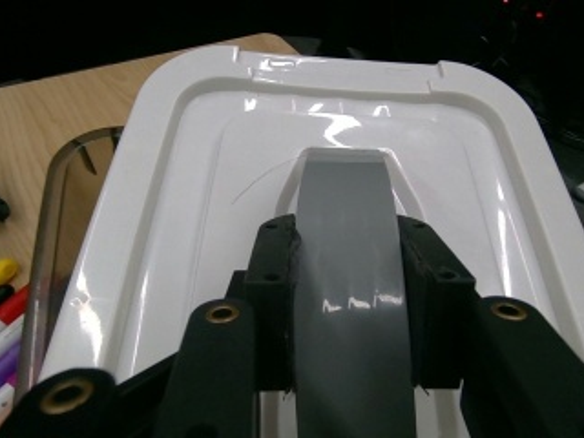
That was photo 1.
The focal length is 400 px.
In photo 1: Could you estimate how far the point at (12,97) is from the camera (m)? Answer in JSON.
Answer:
{"estimate_m": 0.468}
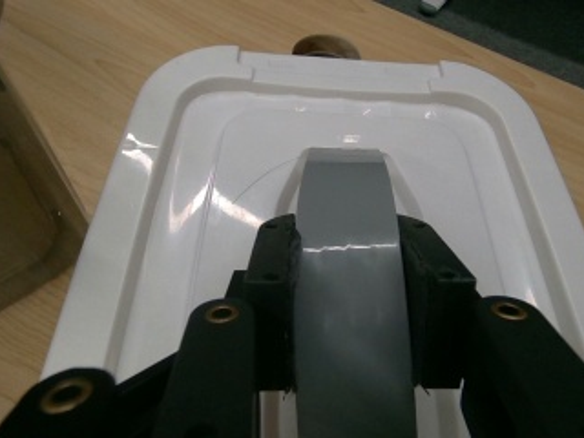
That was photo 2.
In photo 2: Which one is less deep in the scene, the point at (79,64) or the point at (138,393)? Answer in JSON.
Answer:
{"estimate": "point at (138,393)"}
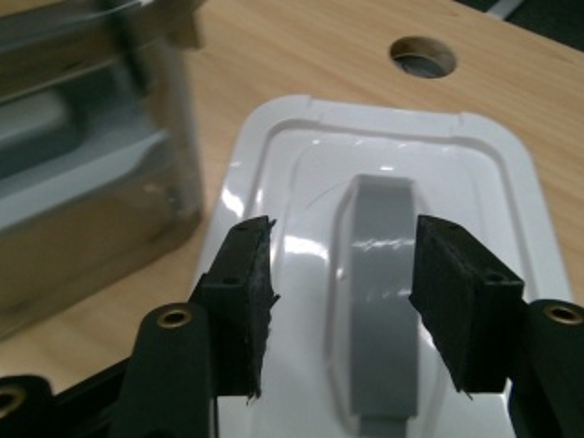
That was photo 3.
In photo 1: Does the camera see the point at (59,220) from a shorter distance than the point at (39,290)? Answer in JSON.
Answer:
{"estimate": false}
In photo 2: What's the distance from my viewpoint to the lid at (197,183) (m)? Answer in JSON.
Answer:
{"estimate_m": 0.198}
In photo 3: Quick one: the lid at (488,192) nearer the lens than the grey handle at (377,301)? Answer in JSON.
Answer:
{"estimate": false}
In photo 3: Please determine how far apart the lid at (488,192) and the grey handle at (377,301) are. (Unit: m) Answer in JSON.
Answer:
{"estimate_m": 0.116}
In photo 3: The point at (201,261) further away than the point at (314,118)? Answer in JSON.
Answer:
{"estimate": false}
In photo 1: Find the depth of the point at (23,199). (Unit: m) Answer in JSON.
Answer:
{"estimate_m": 0.378}
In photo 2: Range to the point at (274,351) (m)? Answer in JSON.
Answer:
{"estimate_m": 0.077}
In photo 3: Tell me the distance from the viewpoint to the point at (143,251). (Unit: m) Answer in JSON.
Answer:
{"estimate_m": 0.179}
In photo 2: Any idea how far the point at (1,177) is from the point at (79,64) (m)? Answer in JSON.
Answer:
{"estimate_m": 0.170}
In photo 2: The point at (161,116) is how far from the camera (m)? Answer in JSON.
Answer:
{"estimate_m": 0.208}
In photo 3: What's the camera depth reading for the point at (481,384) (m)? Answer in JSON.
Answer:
{"estimate_m": 0.074}
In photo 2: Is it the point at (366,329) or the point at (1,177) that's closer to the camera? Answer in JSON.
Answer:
{"estimate": "point at (366,329)"}
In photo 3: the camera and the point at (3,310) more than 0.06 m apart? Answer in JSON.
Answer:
{"estimate": true}
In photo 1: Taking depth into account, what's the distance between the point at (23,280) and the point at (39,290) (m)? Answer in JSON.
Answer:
{"estimate_m": 0.175}
